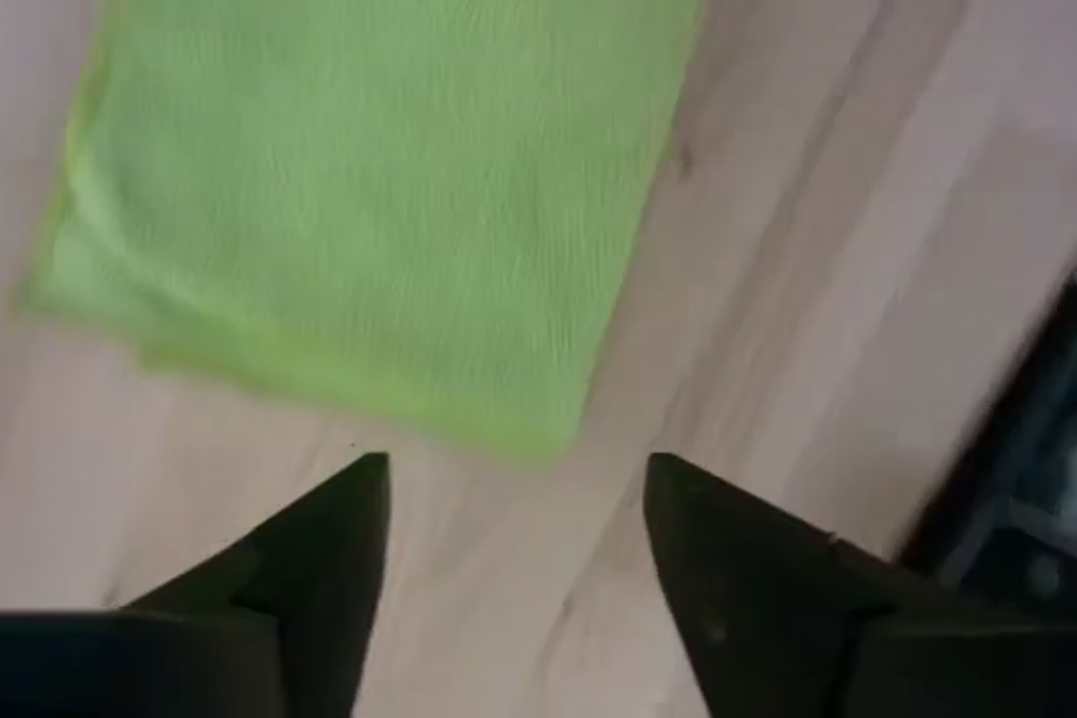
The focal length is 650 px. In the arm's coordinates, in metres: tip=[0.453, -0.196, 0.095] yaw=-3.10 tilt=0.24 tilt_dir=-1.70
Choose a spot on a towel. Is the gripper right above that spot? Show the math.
Towel: at (371, 200)
Where the gripper would land: (478, 395)
Offset right in the image: about -0.032 m
Offset up in the image: about 0.059 m
Image right, in the arm's axes = (cos(yaw), sin(yaw)) = (cos(-3.10), sin(-3.10)) = (-0.999, -0.042)
Image up, in the arm's axes = (-sin(yaw), cos(yaw)) = (0.042, -0.999)
Move = offset right * image right + offset up * image up = -0.032 * (-0.999, -0.042) + 0.059 * (0.042, -0.999) = (0.034, -0.058) m
New position = tip + move = (0.453, -0.196) + (0.034, -0.058) = (0.487, -0.254) m
Length of the move = sqrt(0.034^2 + (-0.058)^2) = 0.067 m
Lined up (within 0.02 m)? 0.067 >= 0.02, so no
